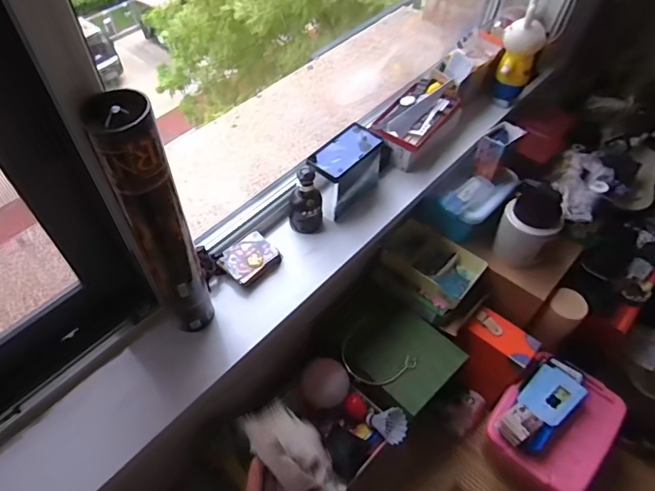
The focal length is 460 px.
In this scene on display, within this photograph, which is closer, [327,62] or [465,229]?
[465,229]

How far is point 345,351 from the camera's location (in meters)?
0.964

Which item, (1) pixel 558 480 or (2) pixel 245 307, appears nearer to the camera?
(2) pixel 245 307

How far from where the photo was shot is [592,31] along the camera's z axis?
55.07 inches

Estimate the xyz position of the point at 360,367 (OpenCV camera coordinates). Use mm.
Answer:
(65, 250, 947)

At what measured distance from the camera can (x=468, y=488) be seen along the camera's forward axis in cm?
100.3

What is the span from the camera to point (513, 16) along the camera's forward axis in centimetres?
101.5

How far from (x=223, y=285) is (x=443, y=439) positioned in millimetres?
619

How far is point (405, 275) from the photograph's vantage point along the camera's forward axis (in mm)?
1027

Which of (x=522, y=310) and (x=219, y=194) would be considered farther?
(x=522, y=310)

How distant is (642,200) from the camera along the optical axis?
3.973 feet

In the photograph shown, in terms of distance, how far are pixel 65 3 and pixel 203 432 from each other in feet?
2.645

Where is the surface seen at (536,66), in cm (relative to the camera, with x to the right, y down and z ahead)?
(48.6, -41.9, 112.1)

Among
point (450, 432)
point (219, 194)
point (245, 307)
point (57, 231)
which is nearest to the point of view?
point (57, 231)

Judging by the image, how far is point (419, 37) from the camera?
111.7 centimetres

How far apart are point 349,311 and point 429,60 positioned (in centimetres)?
59.2

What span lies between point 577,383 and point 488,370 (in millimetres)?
166

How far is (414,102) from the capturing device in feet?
3.113

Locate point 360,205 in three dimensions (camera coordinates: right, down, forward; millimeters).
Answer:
(61, -77, 880)

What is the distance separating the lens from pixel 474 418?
106.4 centimetres

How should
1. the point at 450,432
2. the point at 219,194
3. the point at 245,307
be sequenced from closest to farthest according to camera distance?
the point at 245,307
the point at 219,194
the point at 450,432

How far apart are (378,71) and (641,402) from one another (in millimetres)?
924

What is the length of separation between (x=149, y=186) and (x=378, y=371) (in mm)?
640
